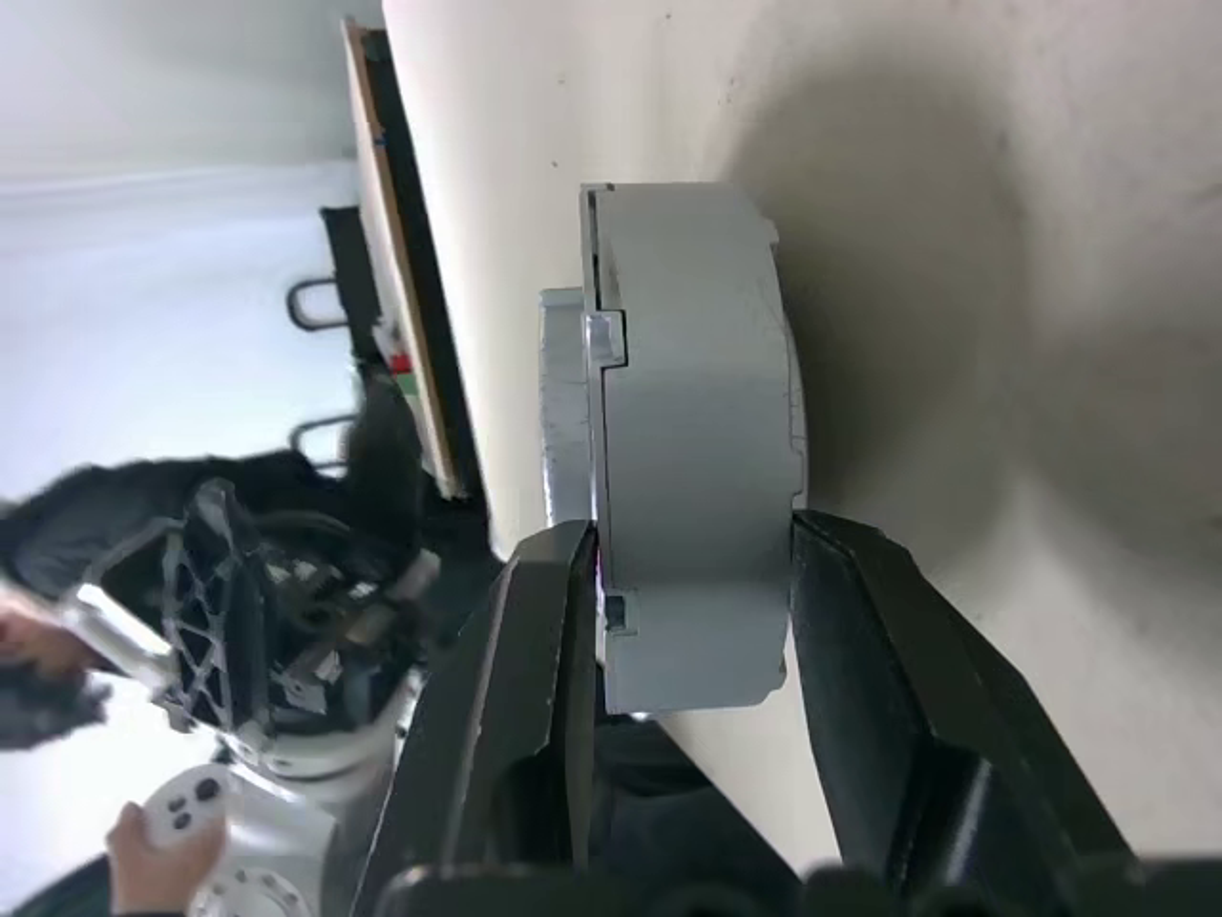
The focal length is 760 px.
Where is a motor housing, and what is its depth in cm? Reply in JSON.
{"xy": [695, 440], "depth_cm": 9.1}
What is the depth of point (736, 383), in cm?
9.1
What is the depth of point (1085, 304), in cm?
8.5
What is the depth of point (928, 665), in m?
0.067
